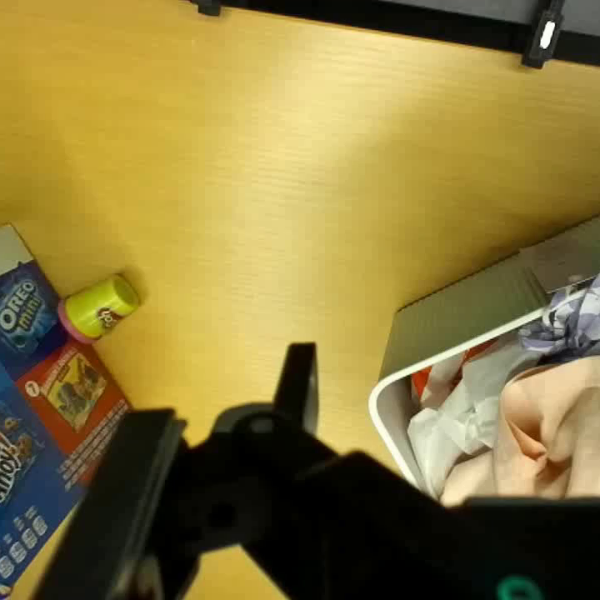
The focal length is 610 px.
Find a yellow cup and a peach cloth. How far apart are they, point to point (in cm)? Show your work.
Yellow cup: at (100, 307), depth ≈ 56.3 cm
Peach cloth: at (587, 417), depth ≈ 37.1 cm
Difference in the image plane ≈ 38.8 cm
Depth difference = 56.3 - 37.1 = 19.2 cm
Total distance = √(difference in the image plane² + depth difference²) = √(38.8² + 19.2²) = 43.3 cm
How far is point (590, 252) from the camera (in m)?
0.448
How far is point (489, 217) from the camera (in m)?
0.543
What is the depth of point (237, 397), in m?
0.627
